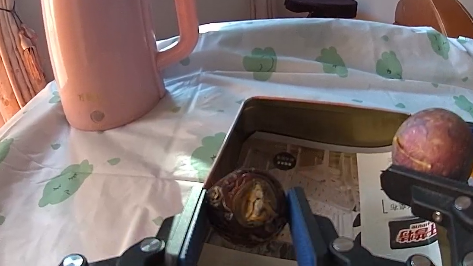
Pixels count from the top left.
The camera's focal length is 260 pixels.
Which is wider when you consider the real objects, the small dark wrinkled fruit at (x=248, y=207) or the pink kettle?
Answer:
The pink kettle.
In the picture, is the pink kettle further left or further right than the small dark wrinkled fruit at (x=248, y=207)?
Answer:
Left.
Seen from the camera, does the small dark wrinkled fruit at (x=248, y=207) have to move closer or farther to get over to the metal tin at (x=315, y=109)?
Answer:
Farther.
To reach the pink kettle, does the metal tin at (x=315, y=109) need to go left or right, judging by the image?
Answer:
Left.
